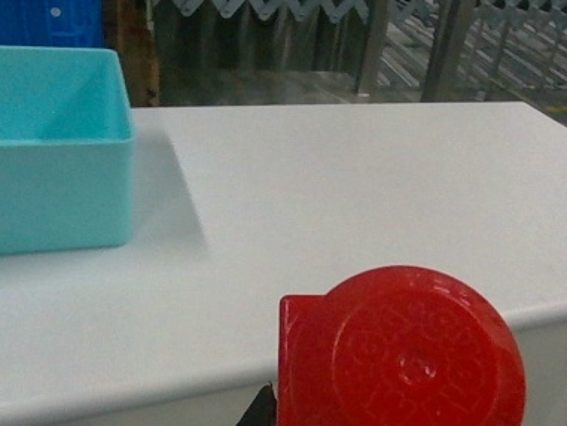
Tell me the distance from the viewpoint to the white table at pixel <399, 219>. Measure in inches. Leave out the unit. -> 24.7
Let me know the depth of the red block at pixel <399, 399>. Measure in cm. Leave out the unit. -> 6.6
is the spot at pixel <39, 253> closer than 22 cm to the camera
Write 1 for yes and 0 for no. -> 0
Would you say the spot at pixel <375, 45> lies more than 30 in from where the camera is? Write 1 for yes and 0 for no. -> 1
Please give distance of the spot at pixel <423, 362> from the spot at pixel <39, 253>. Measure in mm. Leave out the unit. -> 484
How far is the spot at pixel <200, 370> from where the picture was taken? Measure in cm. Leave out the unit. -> 41.2
